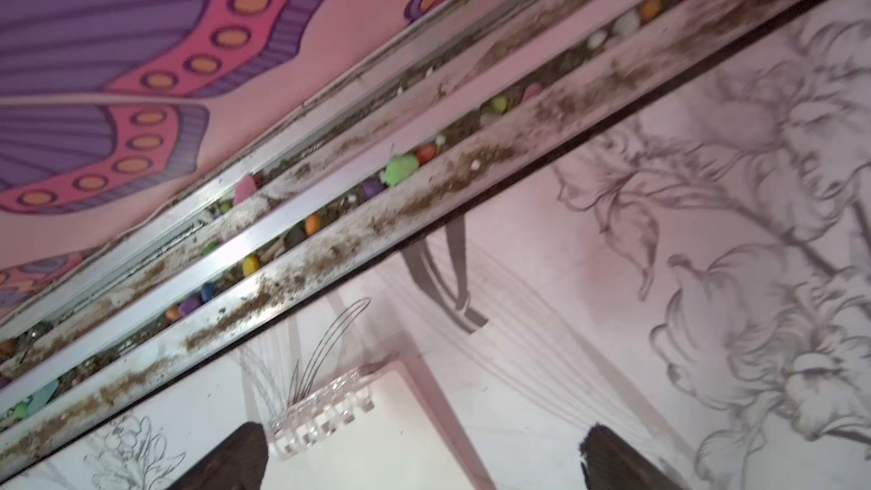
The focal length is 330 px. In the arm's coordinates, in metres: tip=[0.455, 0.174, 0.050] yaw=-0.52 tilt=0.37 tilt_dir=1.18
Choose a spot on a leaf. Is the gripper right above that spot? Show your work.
Leaf: pixel (632, 235)
Spot straight below the gripper: (431, 381)
Error right in the picture ≈ 0.073 m
Error up in the picture ≈ 0.056 m
Picture right, in the arm's axes = (cos(yaw), sin(yaw)) = (cos(-0.52), sin(-0.52)) = (0.868, -0.497)
Picture up, in the arm's axes = (-sin(yaw), cos(yaw)) = (0.497, 0.868)
Move = error right * picture right + error up * picture up = 0.073 * (0.868, -0.497) + 0.056 * (0.497, 0.868) = (0.091, 0.012) m
New position = tip + move = (0.455, 0.174) + (0.091, 0.012) = (0.546, 0.186) m
Length of the move = sqrt(0.091^2 + 0.012^2) = 0.092 m
Lined up (within 0.02 m)? 0.092 >= 0.02, so no
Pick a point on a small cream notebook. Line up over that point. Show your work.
Small cream notebook: pixel (369, 488)
Spot straight below the gripper: (431, 381)
Error right in the picture ≈ -0.025 m
Error up in the picture ≈ -0.039 m
Picture right, in the arm's axes = (cos(yaw), sin(yaw)) = (cos(-0.52), sin(-0.52)) = (0.868, -0.497)
Picture up, in the arm's axes = (-sin(yaw), cos(yaw)) = (0.497, 0.868)
Move = error right * picture right + error up * picture up = -0.025 * (0.868, -0.497) + (-0.039) * (0.497, 0.868) = (-0.041, -0.021) m
New position = tip + move = (0.455, 0.174) + (-0.041, -0.021) = (0.414, 0.153) m
Length of the move = sqrt((-0.041)^2 + (-0.021)^2) = 0.046 m
Lined up before moving (within 0.02 m)? 0.046 >= 0.02, so no
